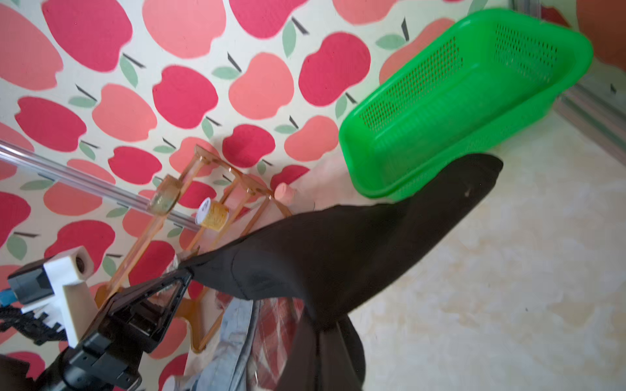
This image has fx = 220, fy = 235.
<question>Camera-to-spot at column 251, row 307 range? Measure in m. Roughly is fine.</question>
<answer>The spot at column 251, row 307 sits about 0.56 metres away.</answer>
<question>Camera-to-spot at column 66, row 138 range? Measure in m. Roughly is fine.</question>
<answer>The spot at column 66, row 138 sits about 0.65 metres away.</answer>
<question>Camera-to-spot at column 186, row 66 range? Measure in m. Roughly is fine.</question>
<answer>The spot at column 186, row 66 sits about 0.53 metres away.</answer>
